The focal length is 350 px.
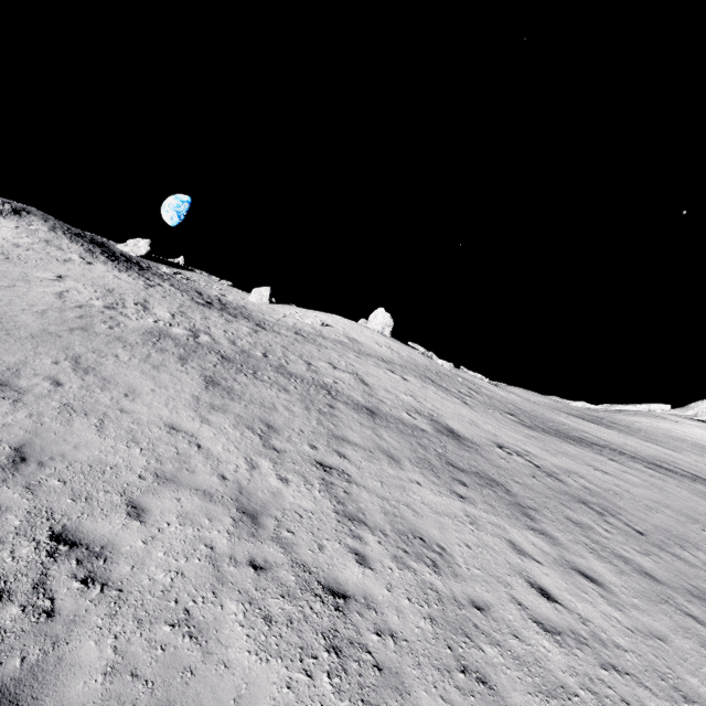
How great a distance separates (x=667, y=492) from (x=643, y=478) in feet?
4.82

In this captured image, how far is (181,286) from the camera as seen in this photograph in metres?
35.6

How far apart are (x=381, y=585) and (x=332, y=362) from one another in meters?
17.5

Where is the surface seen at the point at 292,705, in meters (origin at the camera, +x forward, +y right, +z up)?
(4.03, -0.69, -4.02)

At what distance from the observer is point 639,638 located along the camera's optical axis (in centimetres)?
700

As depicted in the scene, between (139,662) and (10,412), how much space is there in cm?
653

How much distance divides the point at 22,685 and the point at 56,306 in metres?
16.7

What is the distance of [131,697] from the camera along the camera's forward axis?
11.9 ft

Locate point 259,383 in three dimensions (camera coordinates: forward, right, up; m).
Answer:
(14.84, -3.92, -1.27)

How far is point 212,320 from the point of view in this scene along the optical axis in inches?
932

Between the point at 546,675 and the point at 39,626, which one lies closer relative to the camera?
the point at 39,626

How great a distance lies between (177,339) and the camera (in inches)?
669

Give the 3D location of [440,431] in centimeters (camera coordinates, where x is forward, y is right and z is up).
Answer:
(1614, 401, -361)

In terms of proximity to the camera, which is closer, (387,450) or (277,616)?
(277,616)

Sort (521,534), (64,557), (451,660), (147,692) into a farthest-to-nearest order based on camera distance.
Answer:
(521,534), (451,660), (64,557), (147,692)

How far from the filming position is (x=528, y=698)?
199 inches

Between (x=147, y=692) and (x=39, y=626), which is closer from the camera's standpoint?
(x=147, y=692)

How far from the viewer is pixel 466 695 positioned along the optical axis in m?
4.82

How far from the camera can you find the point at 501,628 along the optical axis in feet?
20.3

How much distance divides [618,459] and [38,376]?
96.1ft

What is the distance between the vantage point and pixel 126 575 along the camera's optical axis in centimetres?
489

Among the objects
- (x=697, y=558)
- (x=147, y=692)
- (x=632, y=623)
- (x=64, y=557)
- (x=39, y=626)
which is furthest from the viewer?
(x=697, y=558)

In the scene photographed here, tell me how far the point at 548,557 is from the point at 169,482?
912 centimetres
